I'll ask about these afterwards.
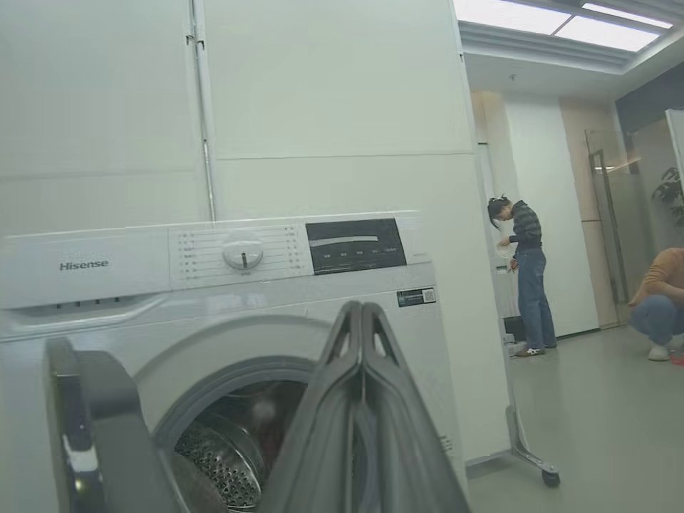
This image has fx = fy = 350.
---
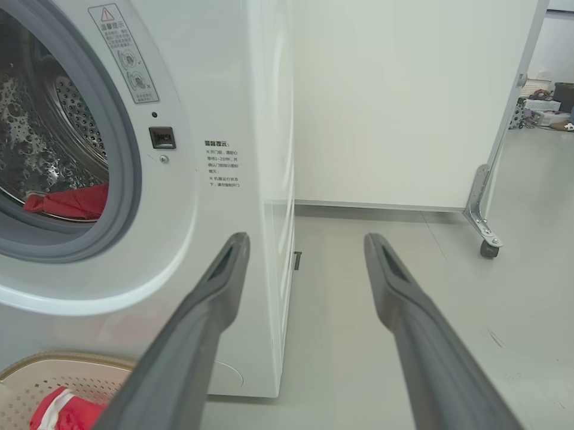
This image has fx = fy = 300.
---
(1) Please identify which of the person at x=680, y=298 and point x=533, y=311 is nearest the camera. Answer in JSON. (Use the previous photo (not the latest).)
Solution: {"value": "person at x=680, y=298"}
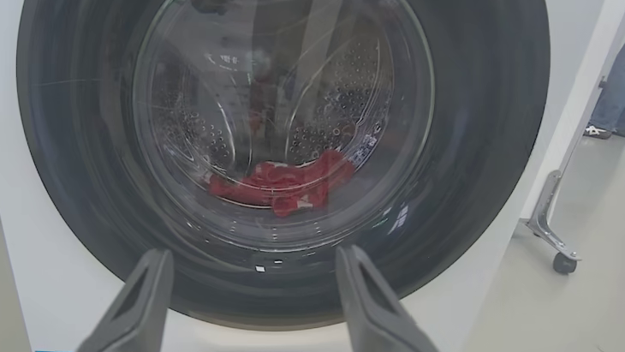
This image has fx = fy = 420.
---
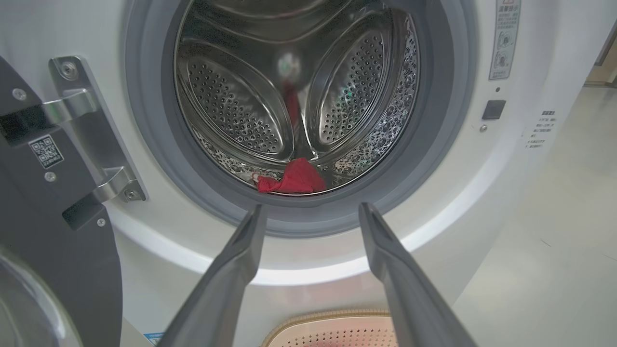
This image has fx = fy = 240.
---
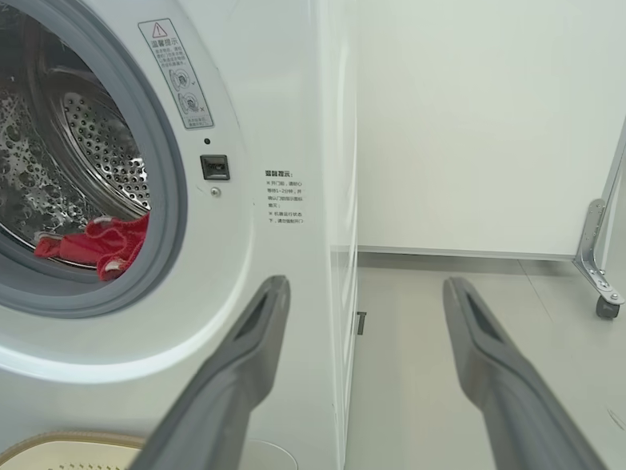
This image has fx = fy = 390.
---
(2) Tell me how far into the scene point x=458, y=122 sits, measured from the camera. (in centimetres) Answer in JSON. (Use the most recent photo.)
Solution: {"value_cm": 82.7}
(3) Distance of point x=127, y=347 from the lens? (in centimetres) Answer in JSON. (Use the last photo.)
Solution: {"value_cm": 43.3}
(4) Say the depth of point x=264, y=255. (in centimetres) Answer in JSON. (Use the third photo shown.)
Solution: {"value_cm": 44.3}
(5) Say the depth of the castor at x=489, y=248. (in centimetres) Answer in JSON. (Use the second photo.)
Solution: {"value_cm": 80.3}
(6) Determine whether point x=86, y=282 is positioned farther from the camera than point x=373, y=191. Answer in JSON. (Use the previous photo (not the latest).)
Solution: {"value": false}
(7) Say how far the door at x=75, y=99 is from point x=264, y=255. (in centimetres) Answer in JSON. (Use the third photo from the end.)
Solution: {"value_cm": 23.8}
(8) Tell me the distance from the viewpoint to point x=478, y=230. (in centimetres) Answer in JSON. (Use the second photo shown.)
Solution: {"value_cm": 85.6}
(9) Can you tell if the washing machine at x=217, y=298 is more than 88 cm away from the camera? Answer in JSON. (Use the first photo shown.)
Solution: {"value": false}
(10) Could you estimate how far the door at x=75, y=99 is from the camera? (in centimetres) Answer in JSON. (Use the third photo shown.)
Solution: {"value_cm": 33.6}
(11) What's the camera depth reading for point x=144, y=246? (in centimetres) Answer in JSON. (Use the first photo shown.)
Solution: {"value_cm": 45.5}
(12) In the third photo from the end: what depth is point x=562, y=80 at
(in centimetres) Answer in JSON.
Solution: {"value_cm": 43.7}
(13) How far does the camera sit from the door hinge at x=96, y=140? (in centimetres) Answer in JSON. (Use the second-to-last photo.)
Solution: {"value_cm": 19.7}
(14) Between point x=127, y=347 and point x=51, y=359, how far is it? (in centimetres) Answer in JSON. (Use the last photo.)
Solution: {"value_cm": 9.9}
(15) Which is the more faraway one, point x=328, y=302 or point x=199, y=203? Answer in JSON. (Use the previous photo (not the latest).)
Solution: {"value": "point x=328, y=302"}
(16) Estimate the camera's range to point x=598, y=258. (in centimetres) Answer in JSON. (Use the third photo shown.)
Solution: {"value_cm": 126.1}
